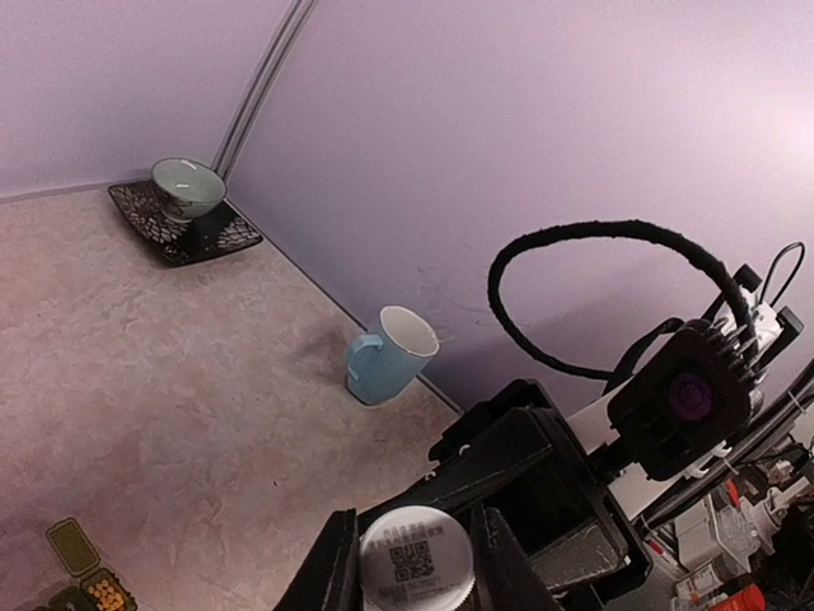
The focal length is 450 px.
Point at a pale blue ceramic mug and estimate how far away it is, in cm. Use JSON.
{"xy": [388, 355], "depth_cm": 50.2}
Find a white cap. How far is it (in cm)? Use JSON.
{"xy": [413, 550], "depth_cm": 8.3}
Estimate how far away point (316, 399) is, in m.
0.521
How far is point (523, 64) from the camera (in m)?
0.561
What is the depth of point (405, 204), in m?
0.695
